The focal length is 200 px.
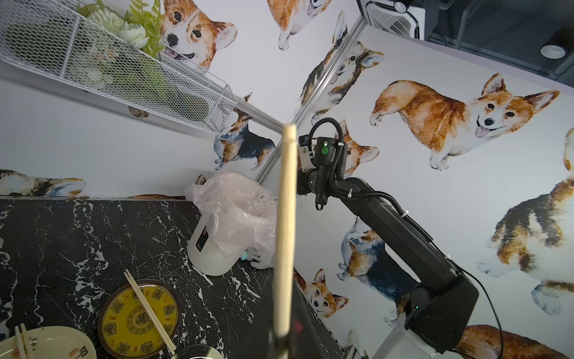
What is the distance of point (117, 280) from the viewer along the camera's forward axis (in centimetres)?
44.4

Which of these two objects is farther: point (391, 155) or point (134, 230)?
point (391, 155)

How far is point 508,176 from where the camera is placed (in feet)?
1.802

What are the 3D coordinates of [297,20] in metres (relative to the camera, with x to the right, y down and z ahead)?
(0.057, -0.482, 0.667)

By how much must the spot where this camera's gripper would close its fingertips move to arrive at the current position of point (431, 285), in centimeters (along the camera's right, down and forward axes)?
(26.5, 13.2, 25.8)

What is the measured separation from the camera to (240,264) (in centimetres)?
69.6

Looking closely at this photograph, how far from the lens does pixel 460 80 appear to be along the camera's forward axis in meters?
0.637

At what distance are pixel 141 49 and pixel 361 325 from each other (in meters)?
0.956

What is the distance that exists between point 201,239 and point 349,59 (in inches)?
34.04

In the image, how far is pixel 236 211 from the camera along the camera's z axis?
486 millimetres

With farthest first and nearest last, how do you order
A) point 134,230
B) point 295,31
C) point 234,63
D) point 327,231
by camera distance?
point 327,231, point 295,31, point 234,63, point 134,230

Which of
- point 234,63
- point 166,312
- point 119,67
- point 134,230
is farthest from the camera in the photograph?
point 234,63

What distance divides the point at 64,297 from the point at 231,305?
348 mm

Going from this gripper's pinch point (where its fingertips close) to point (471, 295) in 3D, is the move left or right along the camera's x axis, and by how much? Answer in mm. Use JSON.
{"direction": "right", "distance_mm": 300}

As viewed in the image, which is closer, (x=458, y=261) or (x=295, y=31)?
(x=458, y=261)

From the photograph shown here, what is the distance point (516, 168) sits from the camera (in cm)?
54.2

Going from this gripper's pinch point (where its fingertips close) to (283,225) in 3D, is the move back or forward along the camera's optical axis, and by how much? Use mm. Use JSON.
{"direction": "back", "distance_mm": 29}

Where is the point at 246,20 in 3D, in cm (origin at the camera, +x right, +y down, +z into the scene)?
(-9.9, -41.3, 57.1)

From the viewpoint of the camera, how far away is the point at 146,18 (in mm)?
358

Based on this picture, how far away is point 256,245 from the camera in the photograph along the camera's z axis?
0.473 m

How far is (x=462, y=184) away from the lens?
0.602 metres

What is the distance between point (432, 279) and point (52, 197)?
2.861 feet

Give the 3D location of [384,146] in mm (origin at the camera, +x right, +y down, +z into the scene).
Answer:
(384, -100, 742)

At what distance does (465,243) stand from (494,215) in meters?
0.104

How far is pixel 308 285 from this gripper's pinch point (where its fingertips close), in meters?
0.848

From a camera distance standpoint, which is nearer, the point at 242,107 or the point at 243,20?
the point at 243,20

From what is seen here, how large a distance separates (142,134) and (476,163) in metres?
0.985
